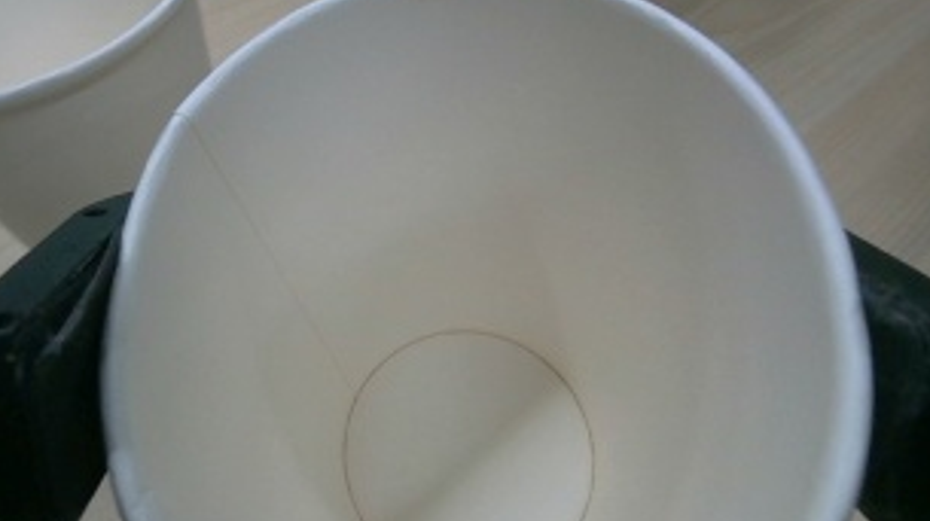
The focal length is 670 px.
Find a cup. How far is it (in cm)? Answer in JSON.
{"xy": [471, 266], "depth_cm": 12.5}
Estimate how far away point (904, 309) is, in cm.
6.2
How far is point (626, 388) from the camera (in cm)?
10.9
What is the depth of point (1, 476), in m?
0.064
